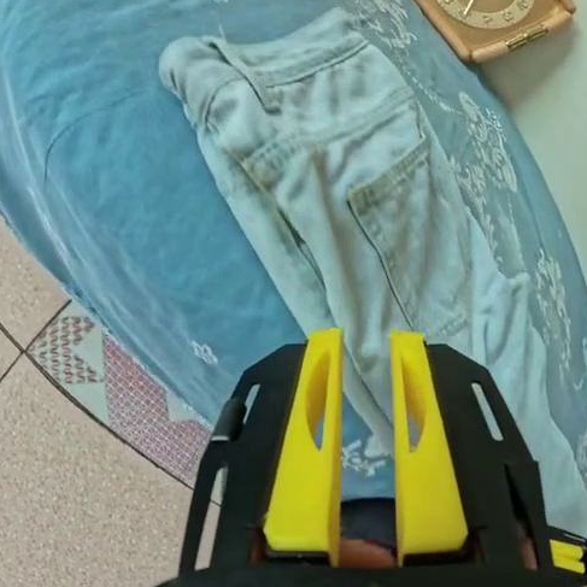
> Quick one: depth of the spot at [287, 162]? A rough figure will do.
8 in.
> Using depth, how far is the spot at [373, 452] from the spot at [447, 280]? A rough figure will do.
7 in.
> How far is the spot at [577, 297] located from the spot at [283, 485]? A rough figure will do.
44 in.
